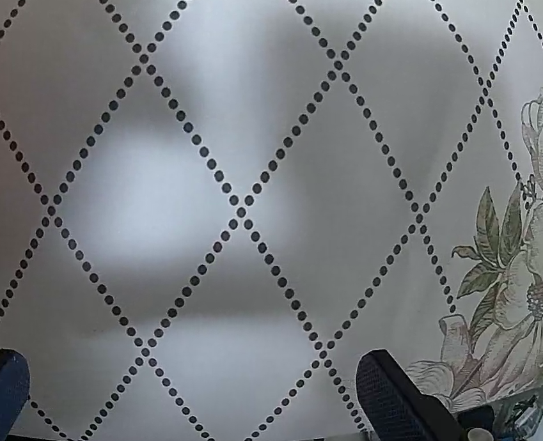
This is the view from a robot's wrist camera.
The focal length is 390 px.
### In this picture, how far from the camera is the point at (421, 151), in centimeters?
I'd say 15.1 centimeters.

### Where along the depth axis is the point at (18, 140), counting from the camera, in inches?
The camera is 4.9 inches from the point at (18, 140).

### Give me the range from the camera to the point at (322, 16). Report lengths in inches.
Maybe 5.3 inches.

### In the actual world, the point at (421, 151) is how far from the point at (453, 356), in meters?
It's about 0.099 meters.

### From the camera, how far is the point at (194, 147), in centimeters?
About 13.7 centimeters from the camera.

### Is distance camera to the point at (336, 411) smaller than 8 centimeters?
No.

